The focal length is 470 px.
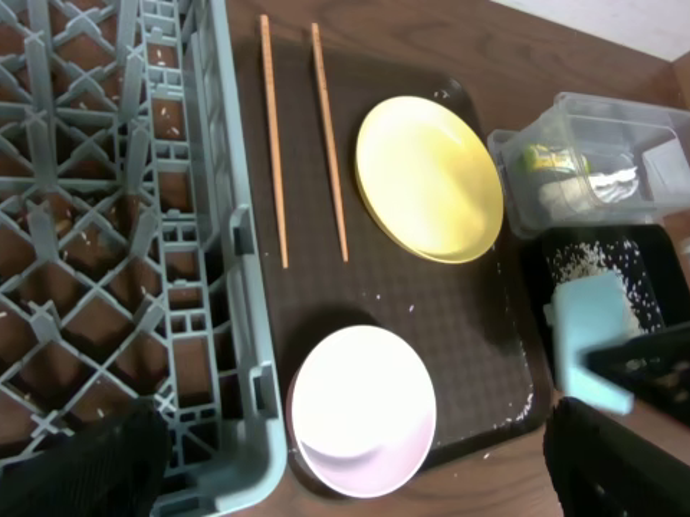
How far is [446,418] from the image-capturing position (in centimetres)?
42.1

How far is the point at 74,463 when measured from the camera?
0.067m

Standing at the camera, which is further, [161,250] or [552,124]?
[552,124]

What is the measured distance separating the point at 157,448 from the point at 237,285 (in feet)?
0.635

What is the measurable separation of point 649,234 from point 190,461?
644 millimetres

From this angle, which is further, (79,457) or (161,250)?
(161,250)

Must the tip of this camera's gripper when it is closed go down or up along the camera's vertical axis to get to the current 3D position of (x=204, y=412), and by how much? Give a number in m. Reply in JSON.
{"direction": "down", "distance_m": 0.072}

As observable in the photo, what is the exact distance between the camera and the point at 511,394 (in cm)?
46.4

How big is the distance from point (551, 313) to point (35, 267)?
463 millimetres

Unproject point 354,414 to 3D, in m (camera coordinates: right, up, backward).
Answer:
(0.008, -0.126, -0.378)

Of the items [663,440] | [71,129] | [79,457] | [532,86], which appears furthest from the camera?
[532,86]

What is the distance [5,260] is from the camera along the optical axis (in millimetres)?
299

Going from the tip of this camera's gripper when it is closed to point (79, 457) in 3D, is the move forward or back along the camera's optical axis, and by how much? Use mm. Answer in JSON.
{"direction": "back", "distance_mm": 27}

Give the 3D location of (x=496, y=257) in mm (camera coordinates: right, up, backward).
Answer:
(166, 1, -510)

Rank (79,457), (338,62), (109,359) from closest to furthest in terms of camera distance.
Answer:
(79,457) < (109,359) < (338,62)

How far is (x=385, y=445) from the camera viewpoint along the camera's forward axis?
1.222 feet

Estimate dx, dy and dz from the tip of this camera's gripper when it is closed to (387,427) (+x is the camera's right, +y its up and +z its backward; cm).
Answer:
(3.4, -10.3, -28.3)

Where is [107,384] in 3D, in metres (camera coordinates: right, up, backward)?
(-0.154, -0.081, -0.301)

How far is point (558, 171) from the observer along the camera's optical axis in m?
0.494

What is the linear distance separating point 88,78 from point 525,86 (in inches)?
21.30

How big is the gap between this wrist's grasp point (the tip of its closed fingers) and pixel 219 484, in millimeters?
196

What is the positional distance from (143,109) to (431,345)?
317 mm

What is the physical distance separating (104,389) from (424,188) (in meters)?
0.341

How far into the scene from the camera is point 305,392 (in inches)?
14.15

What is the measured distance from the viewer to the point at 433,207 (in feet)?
1.592

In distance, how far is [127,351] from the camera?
314 mm

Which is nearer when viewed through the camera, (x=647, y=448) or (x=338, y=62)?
(x=647, y=448)
